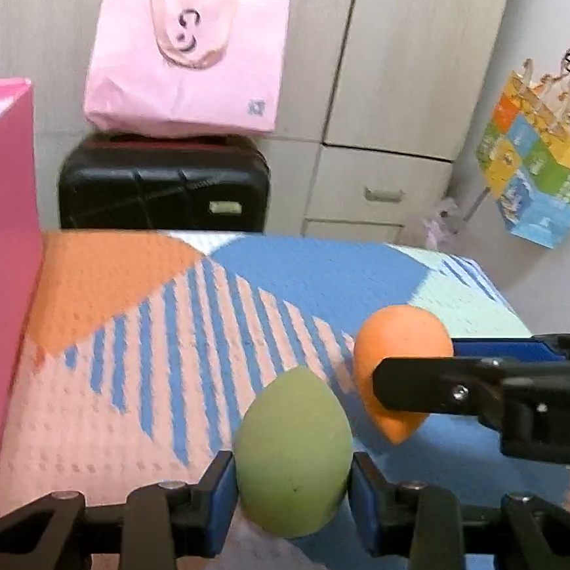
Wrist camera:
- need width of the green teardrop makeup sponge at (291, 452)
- Approx. 3.5 cm
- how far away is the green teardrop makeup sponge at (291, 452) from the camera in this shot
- Approx. 13.3 cm
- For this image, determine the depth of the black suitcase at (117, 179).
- Approx. 69.4 cm
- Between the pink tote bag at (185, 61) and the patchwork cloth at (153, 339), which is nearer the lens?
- The patchwork cloth
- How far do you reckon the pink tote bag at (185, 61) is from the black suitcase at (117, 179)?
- Approx. 22.2 cm
